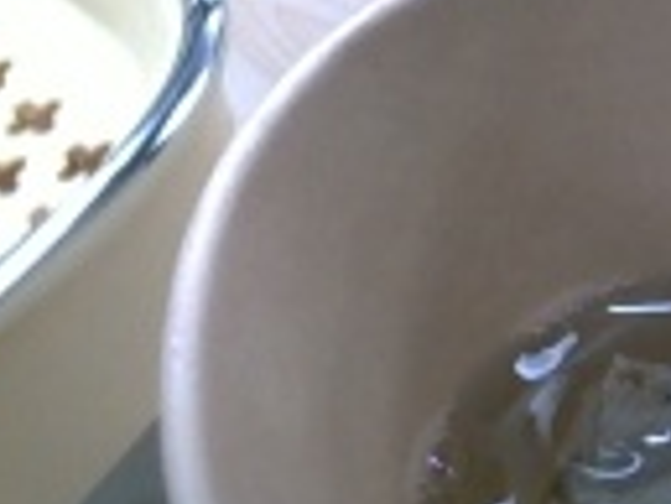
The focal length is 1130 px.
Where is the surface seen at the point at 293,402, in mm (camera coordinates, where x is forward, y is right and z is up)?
(85, -3, -11)

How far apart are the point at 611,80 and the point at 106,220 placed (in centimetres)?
5.2

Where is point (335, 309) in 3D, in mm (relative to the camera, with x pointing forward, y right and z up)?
(91, 0, -5)

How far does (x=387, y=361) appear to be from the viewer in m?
0.100

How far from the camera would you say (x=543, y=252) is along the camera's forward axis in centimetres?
11.5

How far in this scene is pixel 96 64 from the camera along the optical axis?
0.563 feet

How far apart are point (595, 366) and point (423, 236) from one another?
3.3cm

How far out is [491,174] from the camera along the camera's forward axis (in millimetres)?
101

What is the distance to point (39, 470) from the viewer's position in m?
0.128

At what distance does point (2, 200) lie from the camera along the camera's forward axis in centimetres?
15.8

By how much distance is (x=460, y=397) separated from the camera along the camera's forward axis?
0.116 meters

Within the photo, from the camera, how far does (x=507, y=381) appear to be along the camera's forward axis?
0.394ft

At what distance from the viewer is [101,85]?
16.9 cm

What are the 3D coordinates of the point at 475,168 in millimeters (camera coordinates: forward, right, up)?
(99, 12, 7)

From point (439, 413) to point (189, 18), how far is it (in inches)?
2.16
